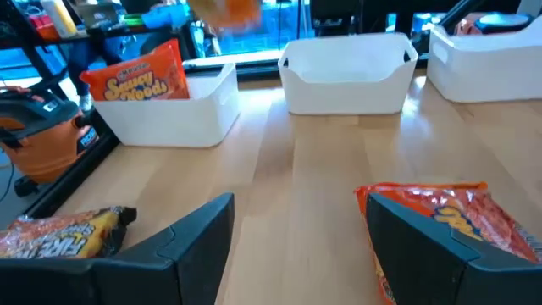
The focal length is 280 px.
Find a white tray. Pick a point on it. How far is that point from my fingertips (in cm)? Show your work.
Where the fingertips would meet: at (298, 203), depth ≈ 11.0 cm
White tray: at (347, 73), depth ≈ 51.0 cm
Forward = object depth - fingertip depth = 51.0 - 11.0 = 40.0 cm
Right of the fingertips ≈ 12.8 cm
Down from the fingertips ≈ -17.2 cm
Distance = √(forward² + right² + down²) = √(40.0² + 12.8² + (-17.2)²) = 45.4 cm
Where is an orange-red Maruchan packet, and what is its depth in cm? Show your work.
Position in the image: (147, 77)
Edges: (90, 88), (182, 68)
Size in the image = √((182 - 90)² + (88 - 68)²) = 94 px
True size ≈ 13.6 cm
Depth = focal length · true size / size in the image = 280 · 13.6 / 94 = 40.5 cm
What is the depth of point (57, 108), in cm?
159.8
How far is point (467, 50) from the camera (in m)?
0.37
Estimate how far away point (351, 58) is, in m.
0.49
